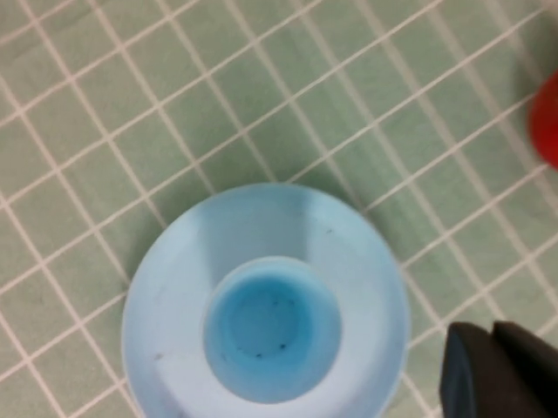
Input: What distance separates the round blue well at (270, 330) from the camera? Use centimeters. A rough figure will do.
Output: 37 centimeters
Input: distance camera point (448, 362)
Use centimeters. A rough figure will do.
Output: 11 centimeters
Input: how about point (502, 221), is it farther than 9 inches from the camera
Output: yes
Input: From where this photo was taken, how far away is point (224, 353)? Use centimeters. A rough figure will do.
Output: 36 centimeters
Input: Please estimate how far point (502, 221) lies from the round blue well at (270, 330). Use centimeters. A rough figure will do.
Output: 19 centimeters
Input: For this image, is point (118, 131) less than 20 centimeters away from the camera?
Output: no
